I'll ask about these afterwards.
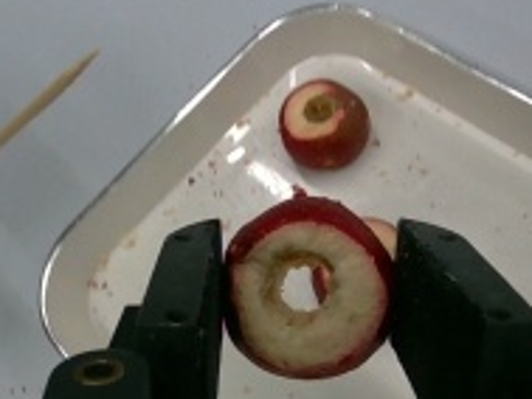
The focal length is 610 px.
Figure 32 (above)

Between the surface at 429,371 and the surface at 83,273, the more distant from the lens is the surface at 83,273.
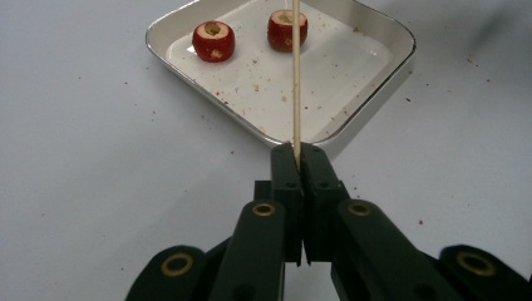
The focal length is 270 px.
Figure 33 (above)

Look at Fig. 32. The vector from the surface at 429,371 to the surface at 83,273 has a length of 155mm.
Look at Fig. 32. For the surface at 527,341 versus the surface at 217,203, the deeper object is the surface at 217,203.
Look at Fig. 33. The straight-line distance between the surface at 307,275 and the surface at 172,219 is 70mm.
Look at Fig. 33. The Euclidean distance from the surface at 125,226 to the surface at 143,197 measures 16mm.
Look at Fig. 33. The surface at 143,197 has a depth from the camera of 140mm.
